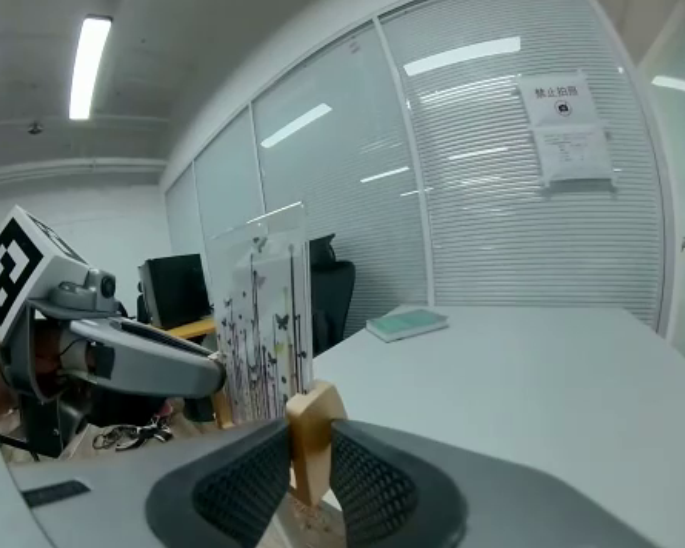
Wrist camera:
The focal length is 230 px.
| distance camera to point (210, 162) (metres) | 2.09 |
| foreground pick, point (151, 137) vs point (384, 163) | point (384, 163) |
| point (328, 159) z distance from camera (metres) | 1.36 |
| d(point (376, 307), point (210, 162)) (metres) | 2.18 |
